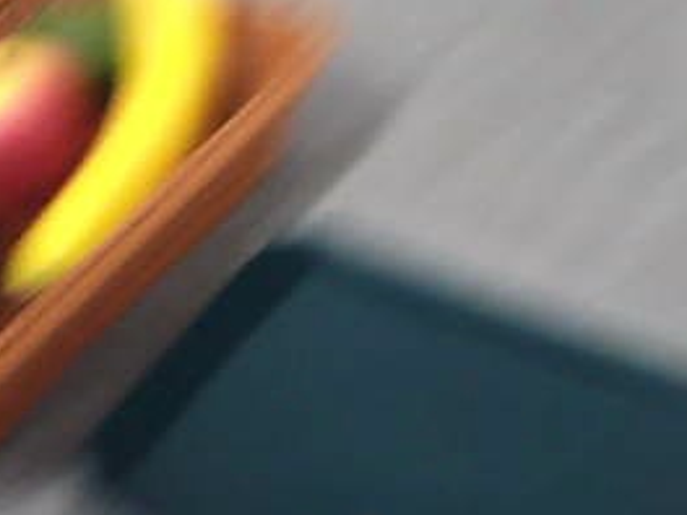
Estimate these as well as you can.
Which is closer: pixel (154, 35), pixel (183, 503)? Answer in JSON.
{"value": "pixel (183, 503)"}

For this image, determine the depth of pixel (498, 318). (Unit: m) Answer in JSON.
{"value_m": 0.50}

Could you work out the distance between pixel (154, 35) and pixel (183, 503) in m? Answer in JSON.
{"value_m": 0.23}

farther from camera: pixel (584, 466) than pixel (245, 45)? Answer in JSON.
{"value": false}

Under 1.3 m from the camera, pixel (188, 152)? Answer in JSON.
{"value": true}

what is distance of pixel (545, 35) to the camera
(Unit: m) Answer in JSON.
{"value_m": 0.65}

Can you estimate how far pixel (245, 45) is from pixel (498, 318) in m? Answer in JSON.
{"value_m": 0.19}

how far pixel (188, 152) from pixel (545, 35)
(Unit: m) Answer in JSON.
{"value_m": 0.23}

